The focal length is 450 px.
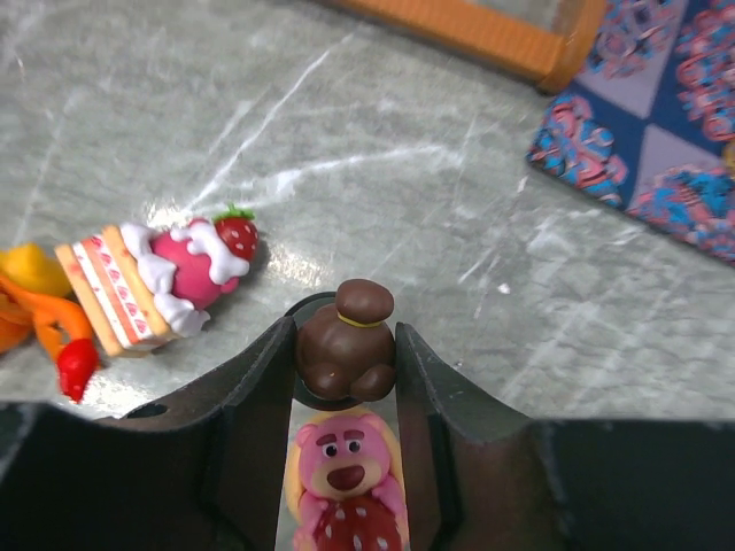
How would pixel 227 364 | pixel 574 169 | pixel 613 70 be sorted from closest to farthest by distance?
pixel 227 364, pixel 574 169, pixel 613 70

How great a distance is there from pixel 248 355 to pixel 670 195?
23.2 centimetres

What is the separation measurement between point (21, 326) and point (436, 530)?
0.192 meters

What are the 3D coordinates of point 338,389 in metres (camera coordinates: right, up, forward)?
(-0.007, -0.029, 0.118)

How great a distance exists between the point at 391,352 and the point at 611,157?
0.583 ft

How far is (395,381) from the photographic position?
131 millimetres

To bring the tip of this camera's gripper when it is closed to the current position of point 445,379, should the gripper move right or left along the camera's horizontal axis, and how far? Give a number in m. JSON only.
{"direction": "right", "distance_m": 0.023}

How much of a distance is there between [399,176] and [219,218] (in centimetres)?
9.1

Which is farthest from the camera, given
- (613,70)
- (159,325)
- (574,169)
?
(613,70)

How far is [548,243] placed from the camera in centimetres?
23.0

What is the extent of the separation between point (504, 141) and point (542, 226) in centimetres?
4.9

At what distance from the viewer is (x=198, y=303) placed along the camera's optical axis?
18.3 centimetres

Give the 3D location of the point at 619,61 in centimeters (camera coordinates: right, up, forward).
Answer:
(14.0, 12.0, 24.5)

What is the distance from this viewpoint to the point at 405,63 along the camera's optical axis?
0.779 ft

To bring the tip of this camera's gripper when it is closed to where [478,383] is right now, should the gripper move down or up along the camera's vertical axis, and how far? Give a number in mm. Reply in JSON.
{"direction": "down", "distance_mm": 33}

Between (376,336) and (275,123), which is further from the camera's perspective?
(275,123)

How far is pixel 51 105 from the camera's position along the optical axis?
0.713 ft

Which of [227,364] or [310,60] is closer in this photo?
[227,364]

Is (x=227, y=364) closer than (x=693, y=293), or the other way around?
(x=227, y=364)

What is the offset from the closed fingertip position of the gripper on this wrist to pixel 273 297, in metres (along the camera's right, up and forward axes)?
(-0.038, 0.008, 0.065)

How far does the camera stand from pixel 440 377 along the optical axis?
96 millimetres

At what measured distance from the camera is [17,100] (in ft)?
0.710

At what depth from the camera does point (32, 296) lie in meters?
0.167

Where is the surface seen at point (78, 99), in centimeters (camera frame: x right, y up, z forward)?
(-14.2, 8.8, 21.9)

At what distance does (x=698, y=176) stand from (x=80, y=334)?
30.3 centimetres

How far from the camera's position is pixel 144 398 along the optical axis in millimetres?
203

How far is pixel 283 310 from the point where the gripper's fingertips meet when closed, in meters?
0.073
